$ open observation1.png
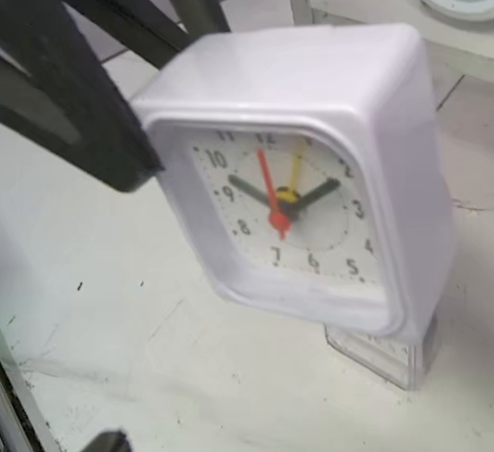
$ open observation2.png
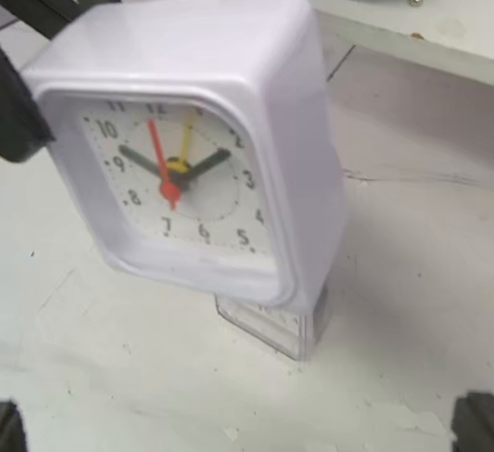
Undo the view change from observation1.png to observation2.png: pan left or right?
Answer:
Left
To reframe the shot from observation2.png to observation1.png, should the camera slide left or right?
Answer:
Left
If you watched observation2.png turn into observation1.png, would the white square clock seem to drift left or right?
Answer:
Right
